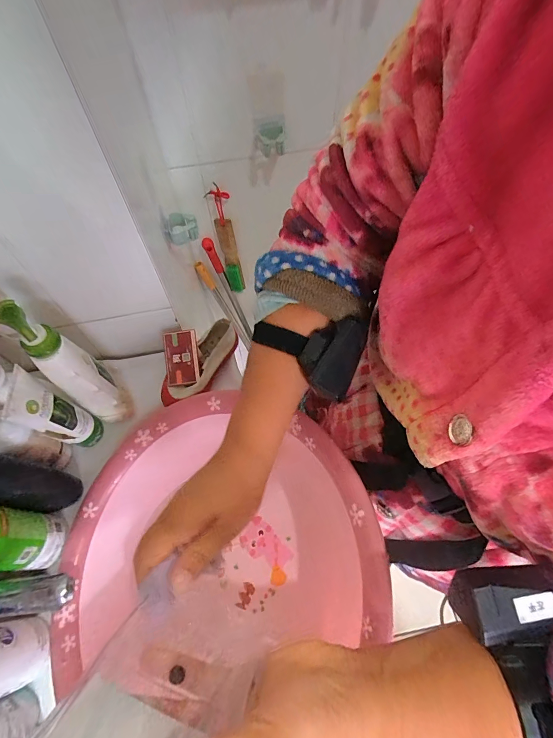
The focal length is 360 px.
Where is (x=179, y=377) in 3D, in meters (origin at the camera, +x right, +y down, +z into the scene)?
(-0.145, 0.013, 0.535)

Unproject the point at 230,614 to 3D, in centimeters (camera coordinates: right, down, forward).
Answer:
(-5.9, 31.8, 46.4)

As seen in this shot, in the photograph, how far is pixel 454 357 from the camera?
0.758 ft

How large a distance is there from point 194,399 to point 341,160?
0.320 meters

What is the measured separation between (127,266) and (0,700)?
0.595m

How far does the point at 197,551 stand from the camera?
0.279m

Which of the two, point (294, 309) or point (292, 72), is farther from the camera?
point (292, 72)

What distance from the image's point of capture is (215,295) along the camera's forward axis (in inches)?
37.73

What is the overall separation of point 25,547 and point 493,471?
47.0cm

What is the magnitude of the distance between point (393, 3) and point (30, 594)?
871mm

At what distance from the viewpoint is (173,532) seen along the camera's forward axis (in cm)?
27.9

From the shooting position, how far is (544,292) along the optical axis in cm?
17.6

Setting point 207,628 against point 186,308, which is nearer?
point 207,628

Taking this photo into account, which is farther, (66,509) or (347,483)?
(66,509)

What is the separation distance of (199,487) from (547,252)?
276 millimetres

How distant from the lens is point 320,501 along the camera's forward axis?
48.0 cm

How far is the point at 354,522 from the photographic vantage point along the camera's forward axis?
12.97 inches

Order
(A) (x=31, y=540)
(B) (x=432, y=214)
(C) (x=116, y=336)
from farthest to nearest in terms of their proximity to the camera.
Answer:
(C) (x=116, y=336), (A) (x=31, y=540), (B) (x=432, y=214)

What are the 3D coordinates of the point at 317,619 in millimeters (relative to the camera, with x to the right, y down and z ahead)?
(48, 293, 421)

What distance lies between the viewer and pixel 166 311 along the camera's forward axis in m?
0.530

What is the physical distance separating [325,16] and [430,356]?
567 mm

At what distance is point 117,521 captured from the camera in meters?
0.481

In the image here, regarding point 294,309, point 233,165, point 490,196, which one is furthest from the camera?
point 233,165
